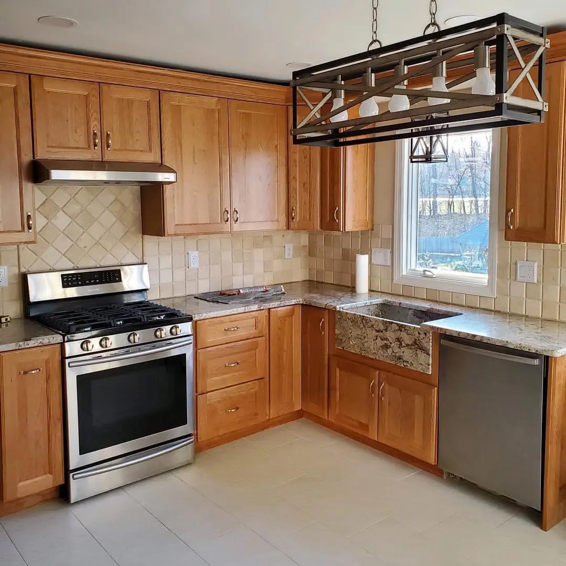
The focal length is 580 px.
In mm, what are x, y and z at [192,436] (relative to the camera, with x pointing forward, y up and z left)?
(3447, -916, 539)

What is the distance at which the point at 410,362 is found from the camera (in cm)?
324

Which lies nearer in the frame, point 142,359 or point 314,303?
point 142,359

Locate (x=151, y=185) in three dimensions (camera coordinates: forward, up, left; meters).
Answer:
(3.61, 0.61, 0.82)

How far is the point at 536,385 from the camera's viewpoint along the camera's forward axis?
268 centimetres

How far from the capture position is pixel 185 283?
4.02 m

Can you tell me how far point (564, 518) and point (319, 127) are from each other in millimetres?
2276

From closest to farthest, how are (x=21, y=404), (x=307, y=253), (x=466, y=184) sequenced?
(x=21, y=404), (x=466, y=184), (x=307, y=253)

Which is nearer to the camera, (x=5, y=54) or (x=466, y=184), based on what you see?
(x=5, y=54)

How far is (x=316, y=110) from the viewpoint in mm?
1973

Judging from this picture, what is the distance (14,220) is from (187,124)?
118 cm

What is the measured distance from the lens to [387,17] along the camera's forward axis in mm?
2598

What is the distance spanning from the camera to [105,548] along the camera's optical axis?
8.54ft

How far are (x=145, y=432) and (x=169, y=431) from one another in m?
0.15

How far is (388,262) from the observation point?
13.5 ft

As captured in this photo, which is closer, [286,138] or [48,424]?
[48,424]

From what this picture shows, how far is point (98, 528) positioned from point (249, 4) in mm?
2478

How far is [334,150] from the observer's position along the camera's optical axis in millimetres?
4051

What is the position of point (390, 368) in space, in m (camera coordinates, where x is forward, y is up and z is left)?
(3.40, -0.50, -0.63)

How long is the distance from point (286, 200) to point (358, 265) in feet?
2.28

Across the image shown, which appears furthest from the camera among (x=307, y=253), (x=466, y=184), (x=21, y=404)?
(x=307, y=253)

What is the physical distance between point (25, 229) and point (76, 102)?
745mm

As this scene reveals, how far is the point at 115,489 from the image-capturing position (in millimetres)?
3143
